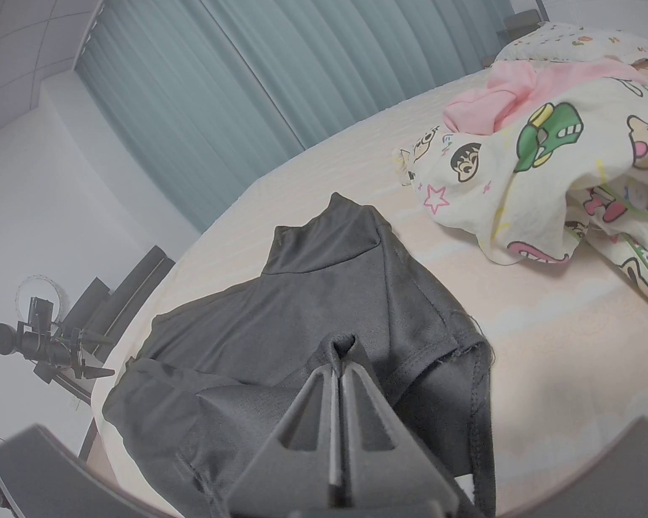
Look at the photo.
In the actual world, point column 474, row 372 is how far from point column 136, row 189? Somewhere around 2799 mm.
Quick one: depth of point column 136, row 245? I'd say 1799 mm.
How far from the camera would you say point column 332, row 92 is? 1176 mm from the camera.
